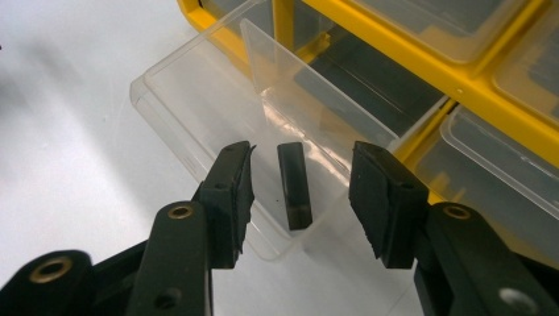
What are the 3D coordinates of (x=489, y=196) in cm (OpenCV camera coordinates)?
(11.9, 2.2, 16.1)

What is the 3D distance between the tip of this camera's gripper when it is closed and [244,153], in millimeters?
27

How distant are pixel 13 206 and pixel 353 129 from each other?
0.270 m

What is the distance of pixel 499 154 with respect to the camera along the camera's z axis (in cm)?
12.3

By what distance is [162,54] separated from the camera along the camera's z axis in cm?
29.2

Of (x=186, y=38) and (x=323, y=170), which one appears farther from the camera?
(x=186, y=38)

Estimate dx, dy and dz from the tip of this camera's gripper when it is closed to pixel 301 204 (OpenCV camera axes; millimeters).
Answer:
(6, 24, 75)

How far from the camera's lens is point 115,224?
0.219 meters

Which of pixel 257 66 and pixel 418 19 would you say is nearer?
pixel 418 19

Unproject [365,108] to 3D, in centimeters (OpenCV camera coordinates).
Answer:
(7.3, -4.1, 24.1)

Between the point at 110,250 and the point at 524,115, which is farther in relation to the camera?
the point at 110,250

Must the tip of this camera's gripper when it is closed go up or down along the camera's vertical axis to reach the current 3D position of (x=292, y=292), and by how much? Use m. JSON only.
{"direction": "down", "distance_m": 0.086}

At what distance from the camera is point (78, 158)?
245 mm

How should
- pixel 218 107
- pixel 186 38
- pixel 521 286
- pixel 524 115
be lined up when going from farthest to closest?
pixel 186 38, pixel 218 107, pixel 524 115, pixel 521 286

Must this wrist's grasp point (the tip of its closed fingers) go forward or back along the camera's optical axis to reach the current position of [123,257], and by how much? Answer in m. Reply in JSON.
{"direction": "back", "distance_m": 0.046}

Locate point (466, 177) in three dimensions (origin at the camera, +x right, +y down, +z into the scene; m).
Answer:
(0.108, 0.011, 0.164)

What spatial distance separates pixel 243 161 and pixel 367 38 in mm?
95

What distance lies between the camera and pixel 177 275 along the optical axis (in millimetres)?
53

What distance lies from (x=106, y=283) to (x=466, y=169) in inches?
6.85

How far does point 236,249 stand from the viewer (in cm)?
8.1

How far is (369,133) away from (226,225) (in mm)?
99

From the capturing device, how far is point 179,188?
0.754 ft

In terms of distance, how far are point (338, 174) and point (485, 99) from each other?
12.4cm

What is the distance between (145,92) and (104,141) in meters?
0.135

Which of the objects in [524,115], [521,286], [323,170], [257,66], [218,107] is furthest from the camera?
[218,107]

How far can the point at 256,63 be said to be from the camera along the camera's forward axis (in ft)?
0.666

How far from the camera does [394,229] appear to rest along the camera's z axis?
0.077 m
